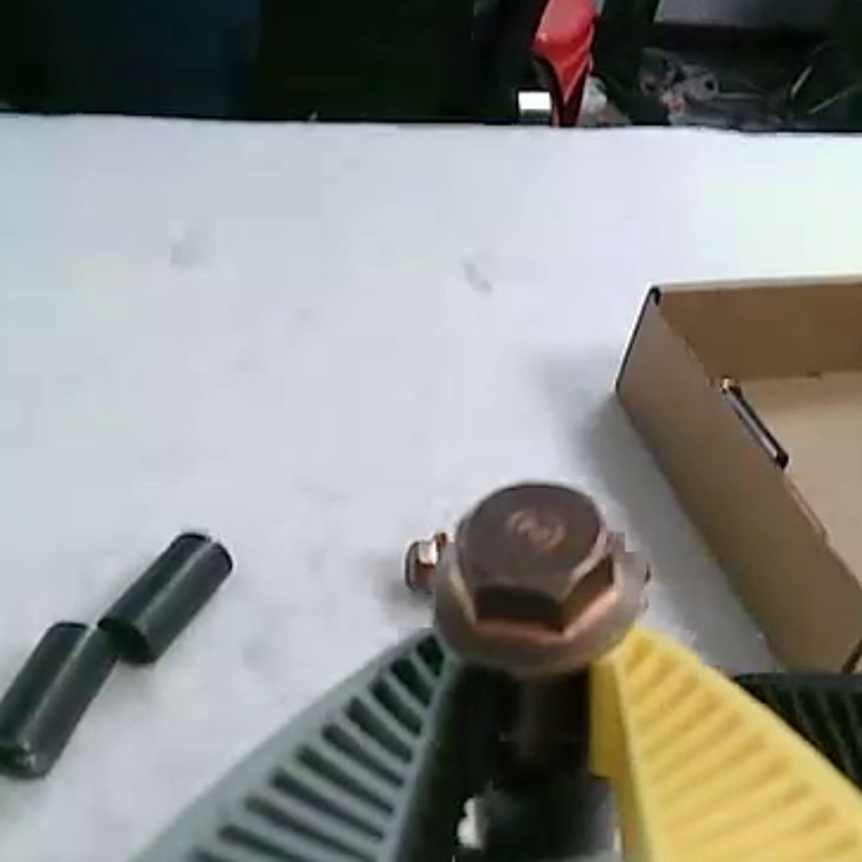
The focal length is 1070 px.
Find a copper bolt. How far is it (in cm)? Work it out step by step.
Location: (534, 583)
Edges: (469, 512), (593, 659)
Size in pixels = sqrt((593 - 469)^2 + (659 - 512)^2) = 192 px
Real size: about 2.0 cm
Depth = focal length * real size / size in pixels = 1070 * 2.0 / 192 = 11.1 cm
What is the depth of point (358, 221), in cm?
45.1
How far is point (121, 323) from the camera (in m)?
0.368
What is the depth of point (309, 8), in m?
0.653
